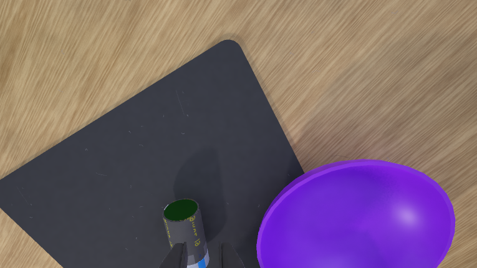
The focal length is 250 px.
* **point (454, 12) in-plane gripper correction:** 17.1 cm right, 13.9 cm up.
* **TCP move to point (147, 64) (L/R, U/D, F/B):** 4.4 cm left, 10.5 cm up, 8.0 cm forward.
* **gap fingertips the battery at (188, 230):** 5.5 cm.
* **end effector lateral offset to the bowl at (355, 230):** 14.0 cm right.
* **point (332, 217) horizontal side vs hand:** Right.
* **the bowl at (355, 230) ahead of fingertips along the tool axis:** 6.9 cm.
